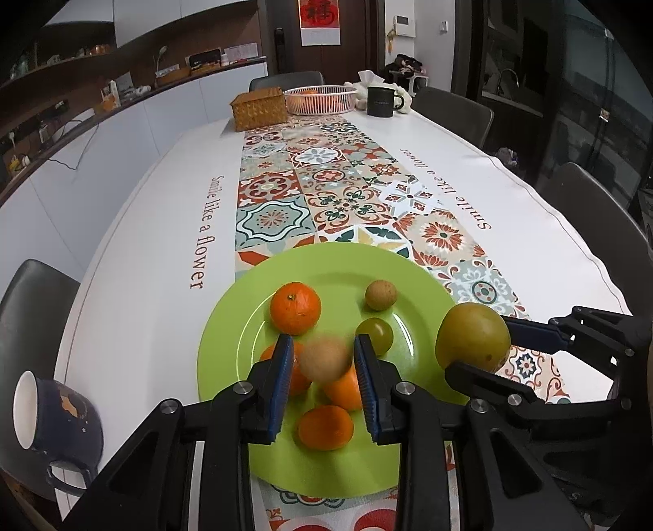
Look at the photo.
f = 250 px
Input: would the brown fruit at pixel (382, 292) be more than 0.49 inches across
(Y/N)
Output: Y.
